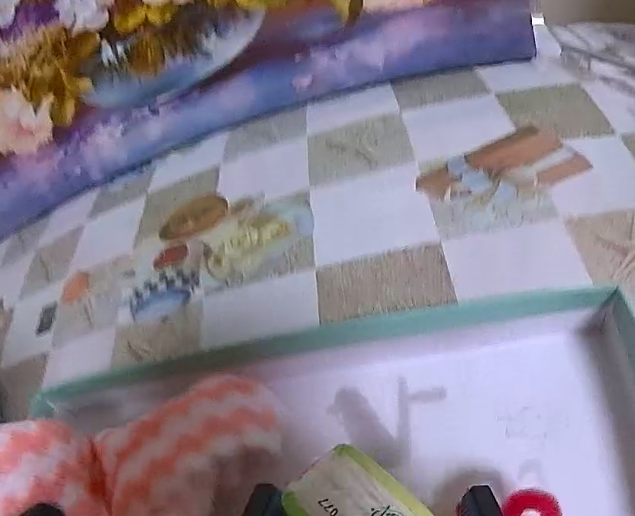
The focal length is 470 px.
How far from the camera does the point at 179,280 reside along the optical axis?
28.1cm

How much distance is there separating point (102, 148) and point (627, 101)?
16.69 inches

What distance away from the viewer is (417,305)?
0.22m

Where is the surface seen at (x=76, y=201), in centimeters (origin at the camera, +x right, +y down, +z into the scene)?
(-23.0, -6.5, 40.9)

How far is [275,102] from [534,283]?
253 millimetres

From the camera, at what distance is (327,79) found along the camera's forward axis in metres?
0.36

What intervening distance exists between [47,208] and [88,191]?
0.06 meters

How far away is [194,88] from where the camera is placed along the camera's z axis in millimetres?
363

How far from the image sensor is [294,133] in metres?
0.34

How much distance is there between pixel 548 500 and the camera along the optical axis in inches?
4.67

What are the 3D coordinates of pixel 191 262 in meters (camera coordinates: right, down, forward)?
(-0.079, 0.001, 0.287)

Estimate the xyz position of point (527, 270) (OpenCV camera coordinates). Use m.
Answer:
(0.100, 0.003, 0.211)

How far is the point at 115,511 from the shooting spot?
140mm

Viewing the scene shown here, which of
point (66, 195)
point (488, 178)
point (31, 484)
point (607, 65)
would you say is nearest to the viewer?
point (31, 484)

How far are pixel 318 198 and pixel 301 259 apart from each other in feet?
0.15

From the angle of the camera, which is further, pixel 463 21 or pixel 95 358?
pixel 463 21

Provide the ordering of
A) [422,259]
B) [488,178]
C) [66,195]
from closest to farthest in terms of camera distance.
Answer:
[422,259], [488,178], [66,195]

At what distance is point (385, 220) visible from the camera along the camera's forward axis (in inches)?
10.10

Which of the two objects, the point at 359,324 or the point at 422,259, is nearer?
the point at 359,324

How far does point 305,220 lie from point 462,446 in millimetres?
159

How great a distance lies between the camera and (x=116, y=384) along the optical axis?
21.8 cm

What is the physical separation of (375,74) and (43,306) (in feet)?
1.02

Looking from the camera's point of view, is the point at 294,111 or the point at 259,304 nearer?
the point at 259,304
